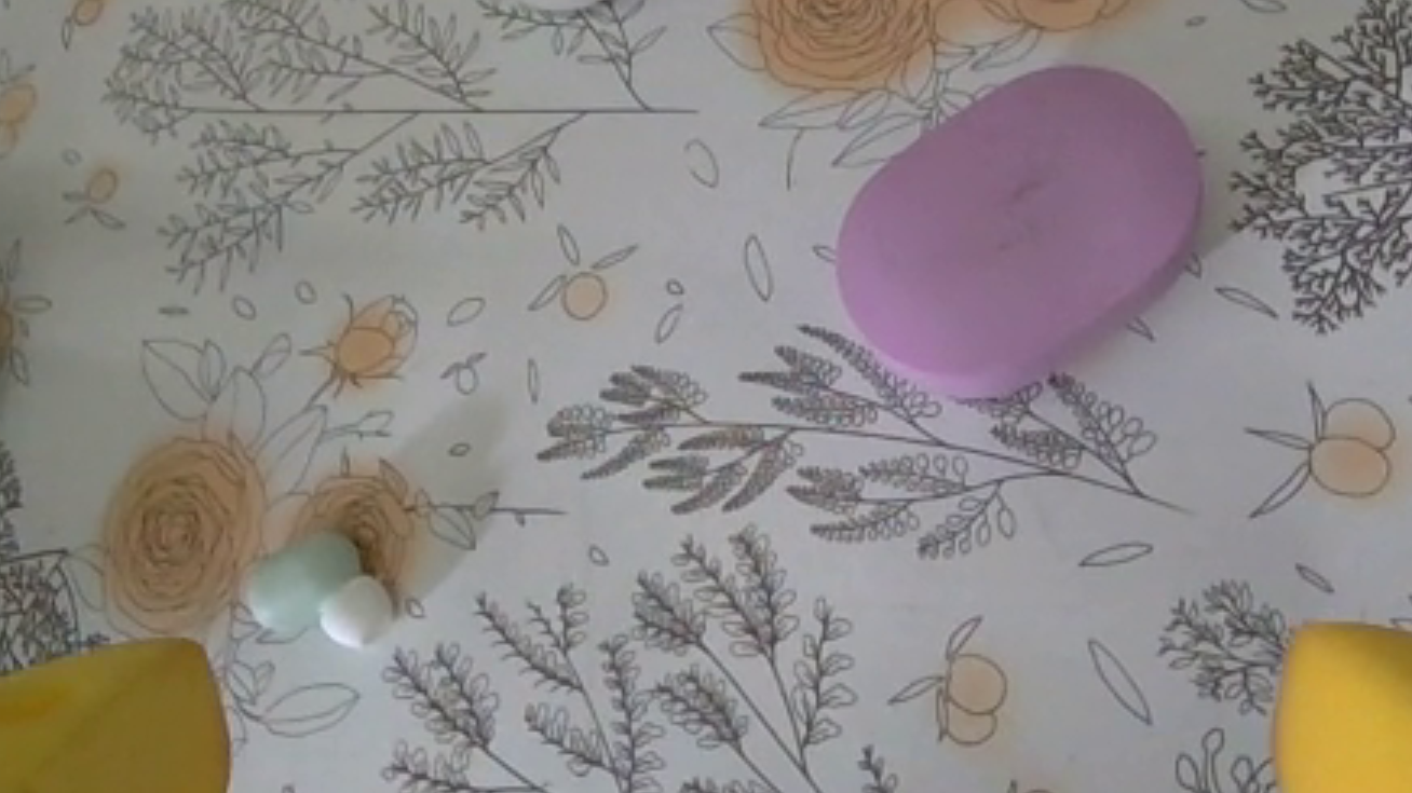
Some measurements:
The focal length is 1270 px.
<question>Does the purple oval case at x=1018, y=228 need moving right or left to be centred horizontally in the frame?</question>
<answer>left</answer>
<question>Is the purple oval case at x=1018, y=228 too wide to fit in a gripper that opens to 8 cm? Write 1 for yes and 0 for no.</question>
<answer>0</answer>
